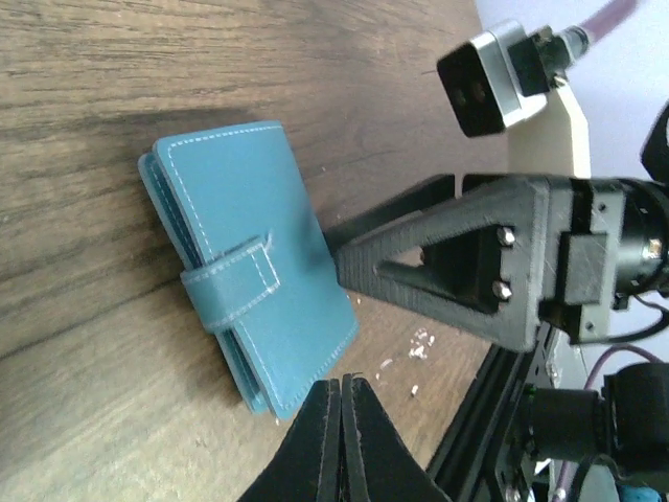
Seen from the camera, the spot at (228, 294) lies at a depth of 13.6 centimeters.
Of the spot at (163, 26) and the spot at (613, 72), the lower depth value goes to the spot at (163, 26).
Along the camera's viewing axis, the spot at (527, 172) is 19.7 centimeters out.
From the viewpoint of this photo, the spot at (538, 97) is 16.7 centimeters away.
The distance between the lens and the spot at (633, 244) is 17.3 centimeters.
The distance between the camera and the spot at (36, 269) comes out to 11.8 centimeters.
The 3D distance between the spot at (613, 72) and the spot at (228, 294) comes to 57.9 centimeters.
